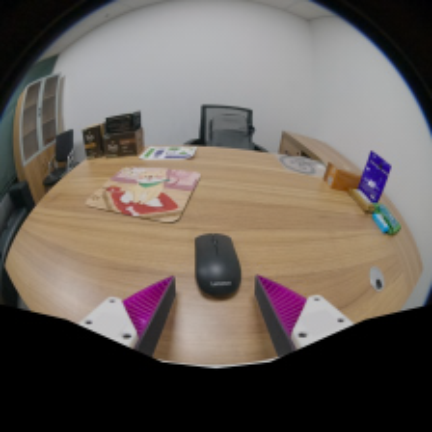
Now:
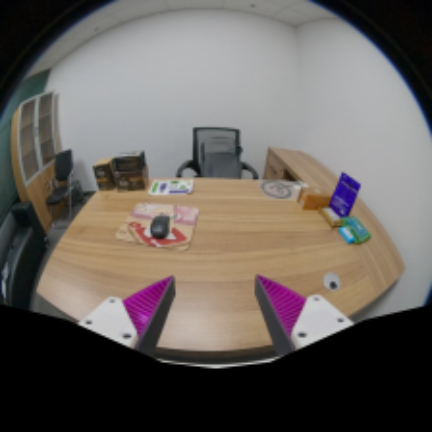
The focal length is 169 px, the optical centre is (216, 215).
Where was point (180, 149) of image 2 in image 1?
[186, 129]
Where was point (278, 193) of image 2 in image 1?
[300, 169]
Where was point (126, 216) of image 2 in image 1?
[106, 181]
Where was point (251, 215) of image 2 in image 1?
[271, 185]
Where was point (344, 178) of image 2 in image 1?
[373, 157]
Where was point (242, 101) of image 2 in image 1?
[255, 83]
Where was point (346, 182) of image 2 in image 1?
[375, 162]
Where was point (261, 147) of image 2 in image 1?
[274, 133]
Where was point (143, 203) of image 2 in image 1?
[130, 167]
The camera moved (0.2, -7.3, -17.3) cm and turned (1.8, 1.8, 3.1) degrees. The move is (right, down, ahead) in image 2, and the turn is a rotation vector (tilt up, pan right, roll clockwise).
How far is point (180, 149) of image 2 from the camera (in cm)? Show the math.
Same point in image 1: (186, 129)
Lens distortion: too large to triangulate
Estimated depth ≈ 178.9 cm
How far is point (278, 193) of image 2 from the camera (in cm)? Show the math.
Same point in image 1: (300, 169)
Lens distortion: too large to triangulate
Estimated depth ≈ 75.9 cm
